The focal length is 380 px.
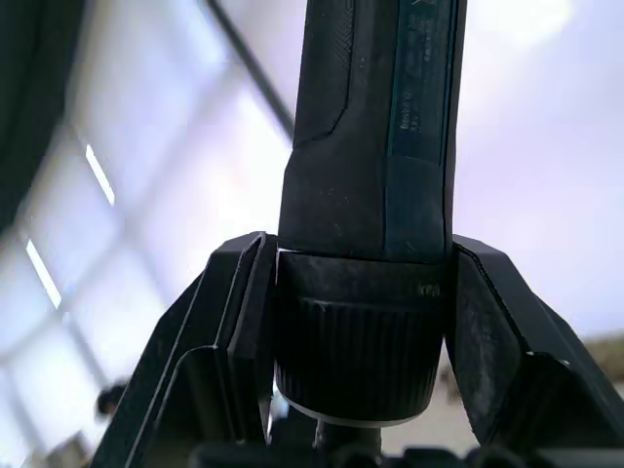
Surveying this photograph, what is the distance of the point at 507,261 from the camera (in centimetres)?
7.8

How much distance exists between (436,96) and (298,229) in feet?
0.135

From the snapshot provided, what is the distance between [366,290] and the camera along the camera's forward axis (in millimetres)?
77

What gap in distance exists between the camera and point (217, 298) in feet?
0.221

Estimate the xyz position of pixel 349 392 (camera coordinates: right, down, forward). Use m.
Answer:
(0.008, 0.034, 0.081)

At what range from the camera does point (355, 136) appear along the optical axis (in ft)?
0.264

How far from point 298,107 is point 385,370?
6.2 centimetres

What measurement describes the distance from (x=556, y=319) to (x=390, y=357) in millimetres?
31

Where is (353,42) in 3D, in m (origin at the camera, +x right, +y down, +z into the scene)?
(0.009, -0.040, 0.082)

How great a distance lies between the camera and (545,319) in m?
0.064

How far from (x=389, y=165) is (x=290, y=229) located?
0.083 ft

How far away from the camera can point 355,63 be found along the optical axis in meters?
0.082

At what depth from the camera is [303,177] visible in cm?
8.4

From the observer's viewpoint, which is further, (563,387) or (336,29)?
(336,29)

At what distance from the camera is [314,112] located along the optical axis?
0.086 meters

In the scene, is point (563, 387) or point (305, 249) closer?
point (563, 387)

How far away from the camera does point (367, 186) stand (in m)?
0.079

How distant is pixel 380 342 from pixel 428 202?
0.100 ft

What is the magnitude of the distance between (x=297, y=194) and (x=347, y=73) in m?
0.028

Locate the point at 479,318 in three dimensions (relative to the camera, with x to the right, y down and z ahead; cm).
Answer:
(3.1, 1.6, 7.2)

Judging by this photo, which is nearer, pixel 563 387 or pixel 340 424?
pixel 563 387
